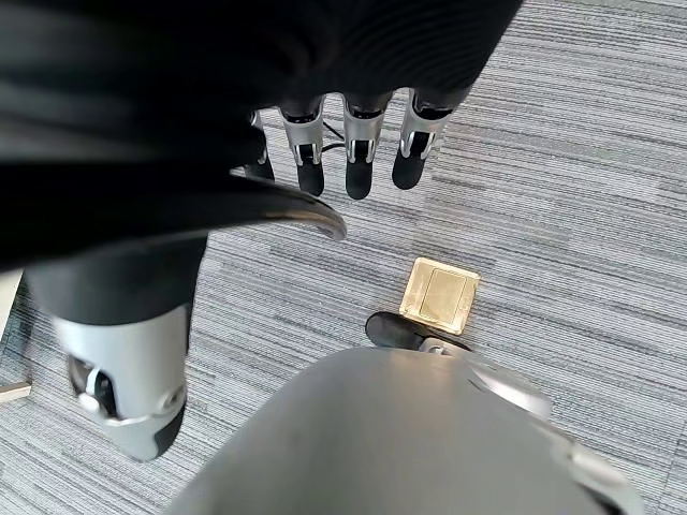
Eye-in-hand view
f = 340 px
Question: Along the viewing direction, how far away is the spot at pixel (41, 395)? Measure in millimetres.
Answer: 739 millimetres

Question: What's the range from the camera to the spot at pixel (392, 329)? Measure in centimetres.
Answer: 54.7 centimetres

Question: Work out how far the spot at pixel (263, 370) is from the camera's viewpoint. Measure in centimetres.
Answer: 60.6 centimetres

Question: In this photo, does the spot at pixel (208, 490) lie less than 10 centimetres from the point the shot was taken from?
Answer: yes

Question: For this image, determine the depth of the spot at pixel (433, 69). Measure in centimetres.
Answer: 7.8 centimetres

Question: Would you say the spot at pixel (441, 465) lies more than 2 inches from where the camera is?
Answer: yes

